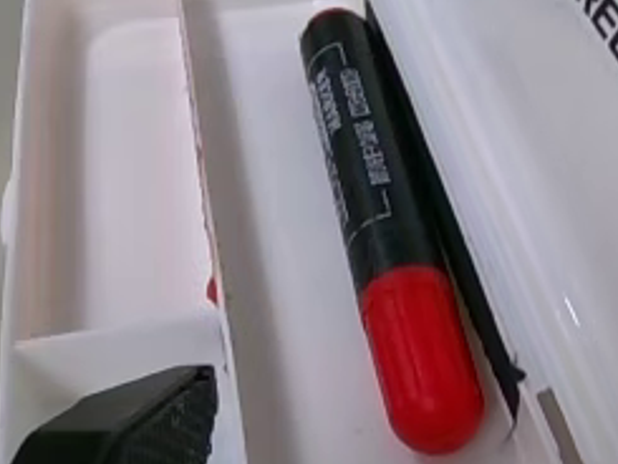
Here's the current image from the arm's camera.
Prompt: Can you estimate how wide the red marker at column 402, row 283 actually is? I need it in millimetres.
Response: Roughly 15 mm

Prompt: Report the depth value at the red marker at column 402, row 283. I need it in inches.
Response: Roughly 6.7 in

